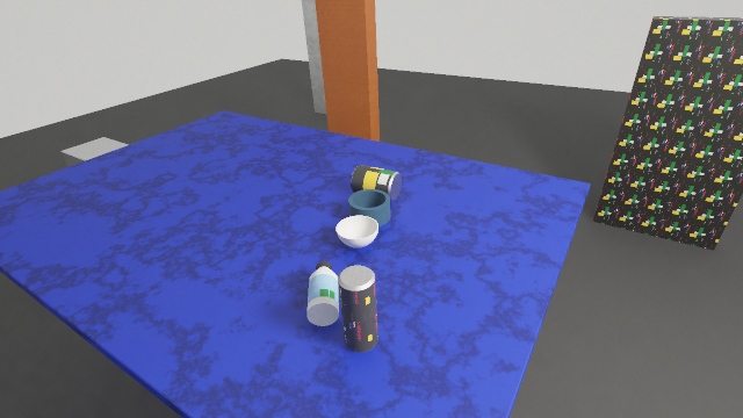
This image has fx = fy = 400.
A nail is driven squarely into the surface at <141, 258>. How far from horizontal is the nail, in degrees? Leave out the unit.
90
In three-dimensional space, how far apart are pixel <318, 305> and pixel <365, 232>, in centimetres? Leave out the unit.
26.1
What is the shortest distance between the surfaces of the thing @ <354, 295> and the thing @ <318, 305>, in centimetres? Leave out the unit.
2.3
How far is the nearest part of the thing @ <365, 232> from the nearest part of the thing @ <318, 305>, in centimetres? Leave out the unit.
7.2
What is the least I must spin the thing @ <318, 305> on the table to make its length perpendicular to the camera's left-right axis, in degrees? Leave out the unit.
3
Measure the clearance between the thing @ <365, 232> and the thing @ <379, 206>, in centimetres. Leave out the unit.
1.4
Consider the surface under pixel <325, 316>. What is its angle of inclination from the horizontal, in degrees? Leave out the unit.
90
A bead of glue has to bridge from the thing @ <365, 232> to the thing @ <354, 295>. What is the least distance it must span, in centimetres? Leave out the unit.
18.7
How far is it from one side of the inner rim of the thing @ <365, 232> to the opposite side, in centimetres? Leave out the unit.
8.4
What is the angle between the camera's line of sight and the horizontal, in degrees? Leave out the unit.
32
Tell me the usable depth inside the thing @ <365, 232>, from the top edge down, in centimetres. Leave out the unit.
3.9
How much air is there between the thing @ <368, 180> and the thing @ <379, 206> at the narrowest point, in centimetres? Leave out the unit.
1.1
